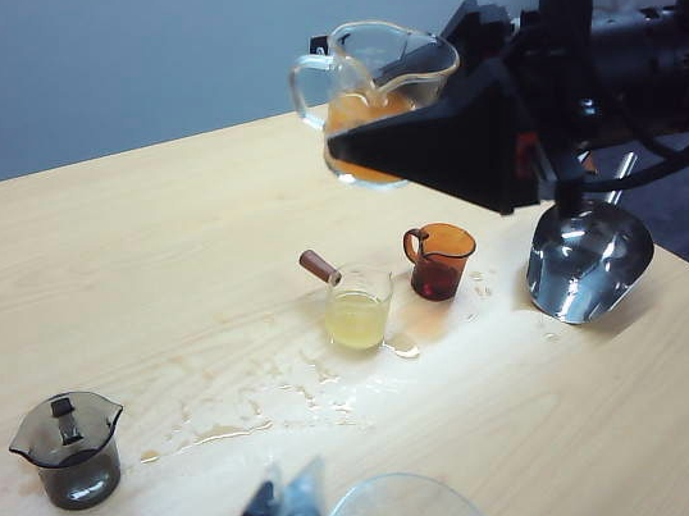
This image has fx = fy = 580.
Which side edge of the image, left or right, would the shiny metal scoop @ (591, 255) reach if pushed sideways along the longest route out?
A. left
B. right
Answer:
A. left
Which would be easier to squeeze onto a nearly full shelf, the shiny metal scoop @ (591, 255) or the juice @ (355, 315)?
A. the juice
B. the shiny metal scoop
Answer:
A. the juice
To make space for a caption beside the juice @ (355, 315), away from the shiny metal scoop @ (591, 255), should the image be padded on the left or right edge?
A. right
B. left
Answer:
B. left
